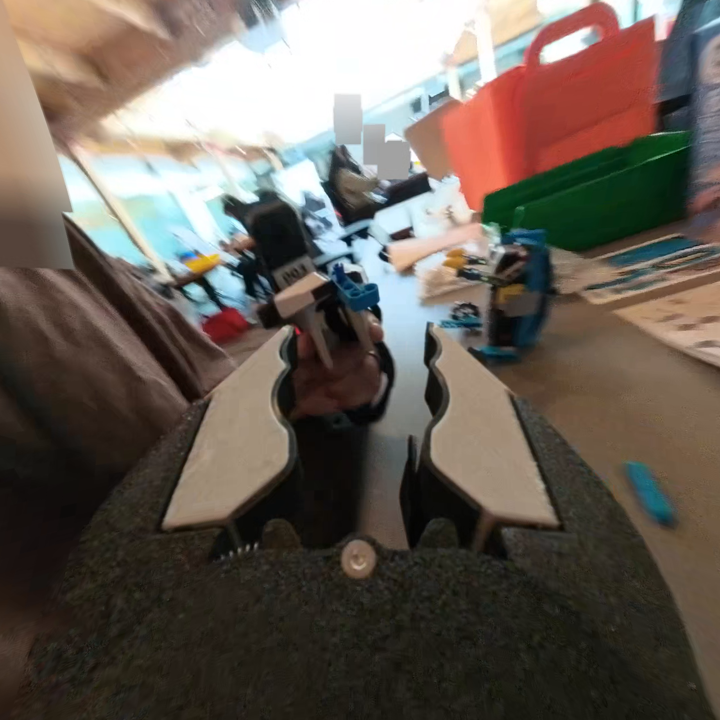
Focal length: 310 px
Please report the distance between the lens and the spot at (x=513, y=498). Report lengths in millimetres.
The spot at (x=513, y=498) appears at a camera distance of 65 millimetres.
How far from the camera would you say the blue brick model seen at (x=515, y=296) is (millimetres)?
Along the camera's viewing axis, the blue brick model seen at (x=515, y=296) is 309 millimetres out.
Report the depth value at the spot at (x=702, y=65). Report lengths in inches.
Measured from the camera, the spot at (x=702, y=65) is 13.5 inches away.
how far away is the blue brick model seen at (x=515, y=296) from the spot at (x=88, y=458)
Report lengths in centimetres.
The distance separating the spot at (x=88, y=458) and the blue brick model seen at (x=515, y=296) is roughly 39.4 centimetres.
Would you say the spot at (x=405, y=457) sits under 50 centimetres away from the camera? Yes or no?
Yes
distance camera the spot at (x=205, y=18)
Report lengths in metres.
The estimated depth of the spot at (x=205, y=18) from the camera is 3.812 metres.
